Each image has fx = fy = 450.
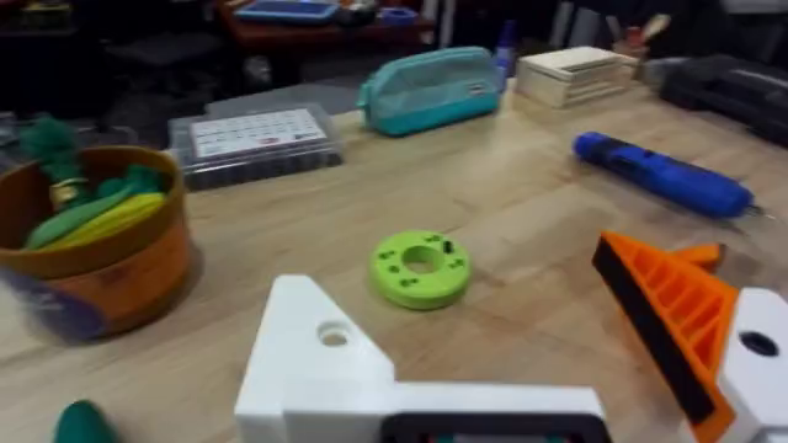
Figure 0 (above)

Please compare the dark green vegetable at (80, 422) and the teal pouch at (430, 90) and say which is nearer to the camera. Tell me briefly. The closer one is the dark green vegetable.
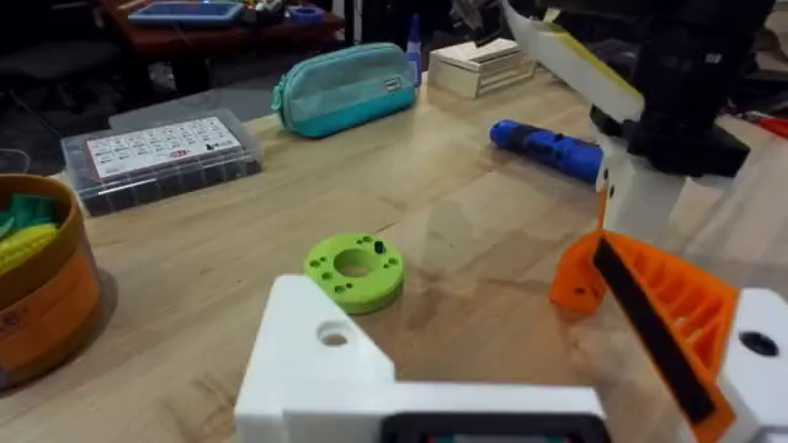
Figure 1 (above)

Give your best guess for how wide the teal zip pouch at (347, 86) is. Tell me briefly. Around 4 inches across.
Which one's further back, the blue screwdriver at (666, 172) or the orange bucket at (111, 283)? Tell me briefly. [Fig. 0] I think the blue screwdriver.
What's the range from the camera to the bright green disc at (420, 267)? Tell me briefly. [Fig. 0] Roughly 17 inches.
